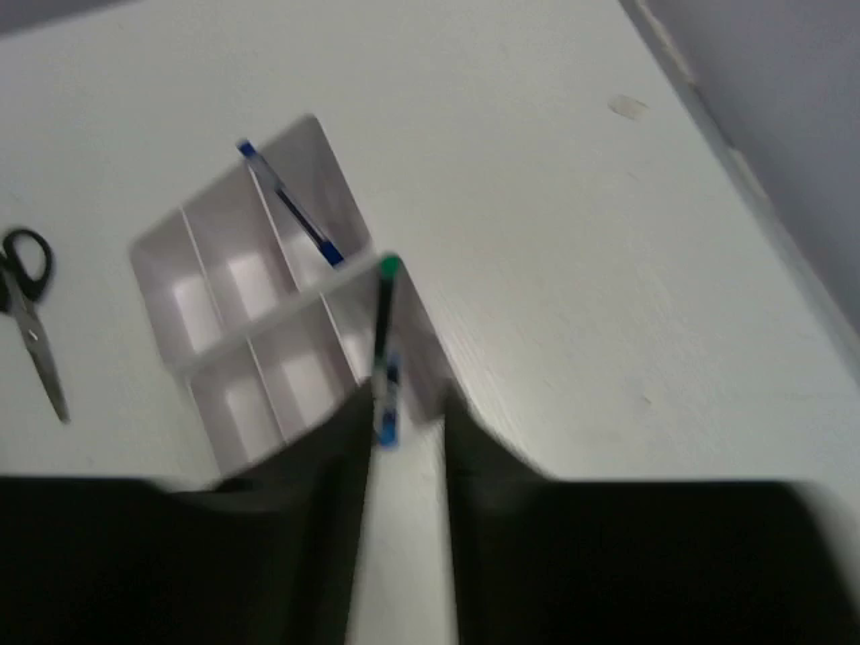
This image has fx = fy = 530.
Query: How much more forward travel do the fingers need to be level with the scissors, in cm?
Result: 18.9 centimeters more.
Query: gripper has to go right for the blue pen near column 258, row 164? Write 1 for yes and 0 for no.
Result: 0
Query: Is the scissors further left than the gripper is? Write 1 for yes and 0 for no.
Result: 1
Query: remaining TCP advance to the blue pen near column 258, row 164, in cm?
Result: Something like 18.7 centimeters.
